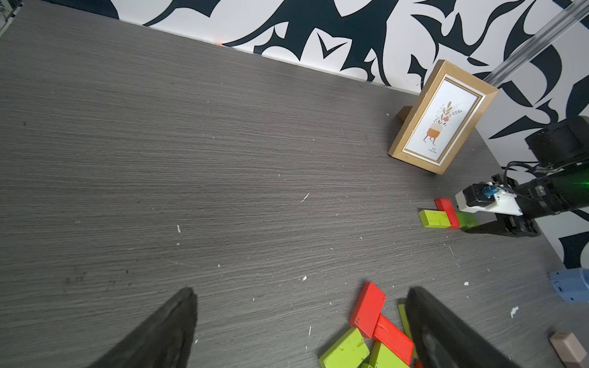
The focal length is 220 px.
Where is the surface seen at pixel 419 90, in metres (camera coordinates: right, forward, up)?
(0.426, 0.729, 0.297)

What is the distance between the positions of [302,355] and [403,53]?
0.706m

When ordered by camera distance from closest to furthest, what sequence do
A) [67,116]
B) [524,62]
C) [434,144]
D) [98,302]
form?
[98,302] < [67,116] < [434,144] < [524,62]

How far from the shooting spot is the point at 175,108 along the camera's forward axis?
0.365 m

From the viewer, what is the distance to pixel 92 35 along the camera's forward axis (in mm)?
377

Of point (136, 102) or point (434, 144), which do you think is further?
point (434, 144)

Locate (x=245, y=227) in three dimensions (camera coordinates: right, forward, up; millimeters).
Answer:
(-69, 312, -58)

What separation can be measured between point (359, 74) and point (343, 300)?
0.569 m

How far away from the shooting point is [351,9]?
499 millimetres

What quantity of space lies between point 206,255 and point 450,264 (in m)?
0.424

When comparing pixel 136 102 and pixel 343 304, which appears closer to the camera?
pixel 343 304

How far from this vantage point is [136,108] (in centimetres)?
34.2

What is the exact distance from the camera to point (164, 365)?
82 mm

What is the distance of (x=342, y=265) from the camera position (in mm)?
335

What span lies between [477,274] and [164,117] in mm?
623

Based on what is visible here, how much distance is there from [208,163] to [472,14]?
2.457 feet

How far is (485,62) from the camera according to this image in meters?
0.676

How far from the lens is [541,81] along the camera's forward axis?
61.7 centimetres

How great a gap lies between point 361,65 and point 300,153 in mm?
378

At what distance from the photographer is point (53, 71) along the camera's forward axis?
12.76 inches

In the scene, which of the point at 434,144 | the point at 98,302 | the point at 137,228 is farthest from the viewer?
the point at 434,144

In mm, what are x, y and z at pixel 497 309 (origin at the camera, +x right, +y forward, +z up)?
(369, 396, -213)

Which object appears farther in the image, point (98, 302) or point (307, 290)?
point (307, 290)
